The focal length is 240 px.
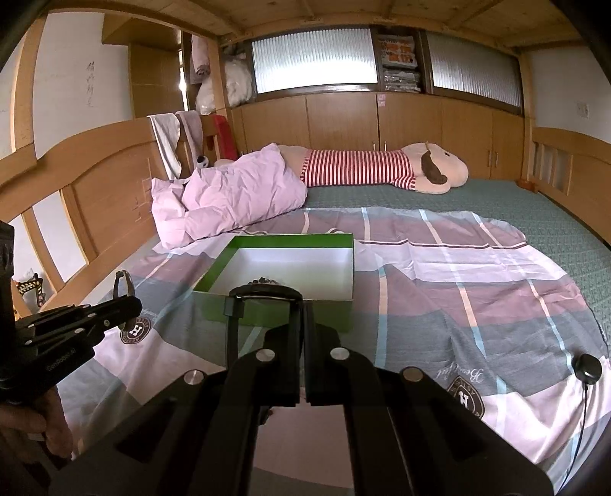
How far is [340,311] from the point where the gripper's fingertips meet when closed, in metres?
0.22

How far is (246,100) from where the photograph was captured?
1167 millimetres

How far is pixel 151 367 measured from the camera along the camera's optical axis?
0.30 metres

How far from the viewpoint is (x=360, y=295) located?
43.0 centimetres

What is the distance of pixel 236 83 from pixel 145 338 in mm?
1327

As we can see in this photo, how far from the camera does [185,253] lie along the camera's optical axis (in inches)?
25.30

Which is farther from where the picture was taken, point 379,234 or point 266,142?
point 266,142

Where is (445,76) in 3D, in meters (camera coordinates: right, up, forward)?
(0.819, 0.984, 0.882)

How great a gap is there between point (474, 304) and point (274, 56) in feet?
4.89

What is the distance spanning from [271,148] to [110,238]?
685 millimetres

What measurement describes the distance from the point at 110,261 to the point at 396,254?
807mm

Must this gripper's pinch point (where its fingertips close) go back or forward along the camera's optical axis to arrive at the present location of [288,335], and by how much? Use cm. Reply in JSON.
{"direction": "back", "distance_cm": 3.3}

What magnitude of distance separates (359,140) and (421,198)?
0.54 m

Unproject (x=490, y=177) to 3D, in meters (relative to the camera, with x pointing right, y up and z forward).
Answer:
(1.175, 0.445, 1.072)

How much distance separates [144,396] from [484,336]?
1.842 feet

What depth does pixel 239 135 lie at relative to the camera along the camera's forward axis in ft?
4.11

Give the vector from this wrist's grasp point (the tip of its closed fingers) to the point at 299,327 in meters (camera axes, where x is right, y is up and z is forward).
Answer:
(-0.002, 0.000, -0.025)

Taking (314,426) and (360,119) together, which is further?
(360,119)

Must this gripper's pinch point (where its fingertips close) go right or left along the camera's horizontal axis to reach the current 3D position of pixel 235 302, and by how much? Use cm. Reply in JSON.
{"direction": "left", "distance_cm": 3.6}

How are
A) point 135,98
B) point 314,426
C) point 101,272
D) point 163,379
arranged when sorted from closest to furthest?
1. point 314,426
2. point 163,379
3. point 101,272
4. point 135,98

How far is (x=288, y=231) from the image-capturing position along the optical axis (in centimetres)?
70.1

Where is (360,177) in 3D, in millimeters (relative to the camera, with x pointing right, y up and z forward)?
(266, 328, 1024)

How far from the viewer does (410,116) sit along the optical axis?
40.67 inches

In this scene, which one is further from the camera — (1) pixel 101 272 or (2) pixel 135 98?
(2) pixel 135 98

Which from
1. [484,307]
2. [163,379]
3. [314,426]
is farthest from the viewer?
[484,307]

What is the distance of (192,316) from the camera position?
418 mm

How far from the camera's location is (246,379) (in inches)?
2.60
